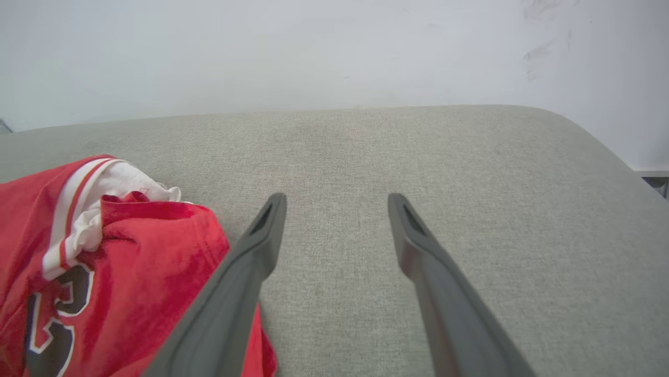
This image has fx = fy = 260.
Prompt: What's the range from the camera to the point at (409, 151) (inches)?
Response: The image puts the point at (409, 151) at a depth of 11.5 inches.

Prompt: How big is the depth gap between the point at (512, 144) and the point at (356, 296) (inches)?
Response: The camera's distance to the point at (512, 144) is greater than its distance to the point at (356, 296) by 4.8 inches.

Prompt: From the camera, how far is the point at (556, 22) (inches)?
Response: The distance from the camera to the point at (556, 22) is 17.6 inches.

Prompt: Give the depth of the point at (387, 186) relative to the camera. Answer in inches.
Response: The distance between the lens and the point at (387, 186) is 9.8 inches.

